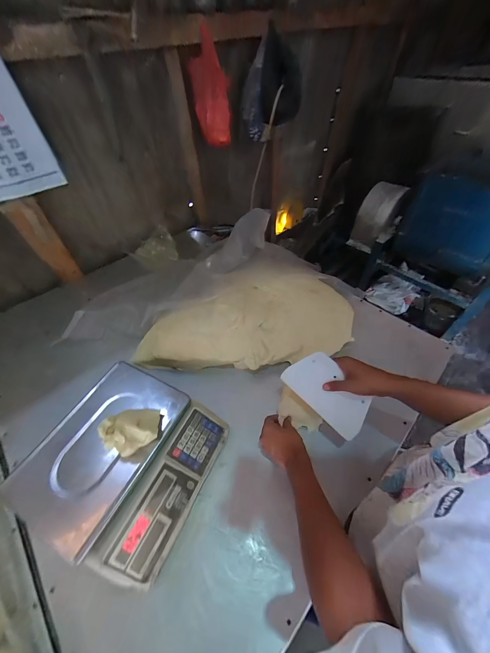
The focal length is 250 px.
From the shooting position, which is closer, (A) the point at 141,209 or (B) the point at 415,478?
(B) the point at 415,478

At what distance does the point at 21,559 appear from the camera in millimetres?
481

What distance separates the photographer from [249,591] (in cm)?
44.7

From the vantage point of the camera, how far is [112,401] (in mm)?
584

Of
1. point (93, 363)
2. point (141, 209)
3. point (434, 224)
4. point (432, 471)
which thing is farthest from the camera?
point (434, 224)

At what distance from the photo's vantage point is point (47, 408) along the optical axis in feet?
2.237

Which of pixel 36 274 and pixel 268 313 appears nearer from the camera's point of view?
pixel 268 313

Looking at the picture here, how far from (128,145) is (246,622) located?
1633 millimetres

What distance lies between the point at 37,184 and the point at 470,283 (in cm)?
237.7

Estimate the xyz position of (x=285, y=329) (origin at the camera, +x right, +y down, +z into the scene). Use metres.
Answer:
(0.114, 0.009, 0.704)

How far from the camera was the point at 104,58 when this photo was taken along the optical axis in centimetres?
85.0

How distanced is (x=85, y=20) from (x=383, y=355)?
1346mm

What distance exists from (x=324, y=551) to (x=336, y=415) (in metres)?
0.247

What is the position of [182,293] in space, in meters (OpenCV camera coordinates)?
(-0.193, -0.101, 0.767)

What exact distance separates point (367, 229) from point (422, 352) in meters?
1.172

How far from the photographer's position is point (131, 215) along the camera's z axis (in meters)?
1.221

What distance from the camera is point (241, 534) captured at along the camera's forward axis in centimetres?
49.1

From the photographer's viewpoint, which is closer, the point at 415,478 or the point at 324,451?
the point at 415,478

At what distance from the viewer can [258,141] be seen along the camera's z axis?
4.307 feet

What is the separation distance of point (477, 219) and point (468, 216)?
43 millimetres

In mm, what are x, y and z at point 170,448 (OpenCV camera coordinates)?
(-158, 259, 526)

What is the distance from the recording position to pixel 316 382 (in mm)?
552

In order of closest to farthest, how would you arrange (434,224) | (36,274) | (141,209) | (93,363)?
(93,363) → (36,274) → (141,209) → (434,224)
